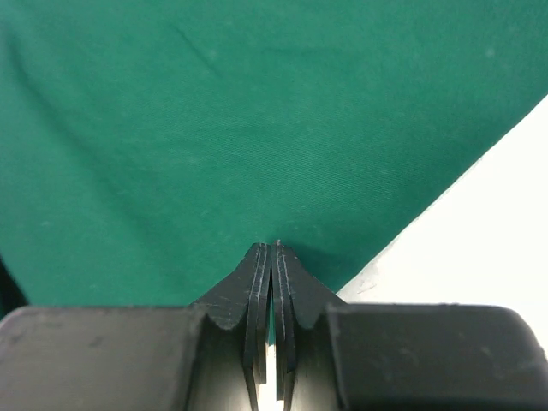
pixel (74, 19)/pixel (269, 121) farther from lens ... Pixel (74, 19)
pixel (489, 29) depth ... 0.13 m
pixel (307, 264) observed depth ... 0.17 m
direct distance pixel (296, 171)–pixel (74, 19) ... 0.16 m
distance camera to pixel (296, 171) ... 0.16 m
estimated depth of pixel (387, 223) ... 0.15 m
